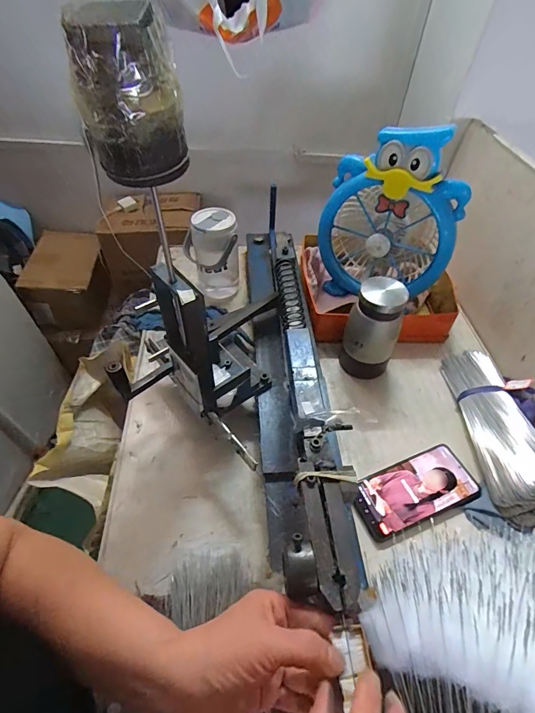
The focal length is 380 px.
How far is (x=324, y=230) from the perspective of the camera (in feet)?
2.246

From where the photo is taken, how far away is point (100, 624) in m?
0.270

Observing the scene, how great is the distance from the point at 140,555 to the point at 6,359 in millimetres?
1020

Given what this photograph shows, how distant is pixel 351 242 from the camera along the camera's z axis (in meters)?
0.786

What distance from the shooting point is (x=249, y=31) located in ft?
2.394

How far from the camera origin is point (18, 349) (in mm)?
1176

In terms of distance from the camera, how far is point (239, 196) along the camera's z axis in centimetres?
118.2

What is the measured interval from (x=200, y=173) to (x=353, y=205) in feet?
1.790

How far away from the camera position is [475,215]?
70.4 centimetres

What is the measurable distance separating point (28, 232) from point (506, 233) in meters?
1.333

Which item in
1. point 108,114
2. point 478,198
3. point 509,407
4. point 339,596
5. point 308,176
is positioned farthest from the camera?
point 308,176

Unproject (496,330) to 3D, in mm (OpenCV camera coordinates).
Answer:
(397, -45, 654)

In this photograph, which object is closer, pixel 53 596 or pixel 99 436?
pixel 53 596

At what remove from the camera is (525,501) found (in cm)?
45.4

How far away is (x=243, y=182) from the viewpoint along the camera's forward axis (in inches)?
43.95

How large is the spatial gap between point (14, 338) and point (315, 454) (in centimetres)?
114.0

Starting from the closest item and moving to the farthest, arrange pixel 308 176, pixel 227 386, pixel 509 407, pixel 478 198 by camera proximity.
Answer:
pixel 227 386
pixel 509 407
pixel 478 198
pixel 308 176

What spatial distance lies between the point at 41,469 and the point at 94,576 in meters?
0.398

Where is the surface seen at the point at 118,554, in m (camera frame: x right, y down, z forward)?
(-0.172, 0.229, 0.434)

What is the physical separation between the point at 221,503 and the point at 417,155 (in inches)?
22.08

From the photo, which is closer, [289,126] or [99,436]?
[99,436]

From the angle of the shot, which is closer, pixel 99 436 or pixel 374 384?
pixel 374 384

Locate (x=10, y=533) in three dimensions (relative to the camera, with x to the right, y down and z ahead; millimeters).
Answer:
(-213, 147, 312)
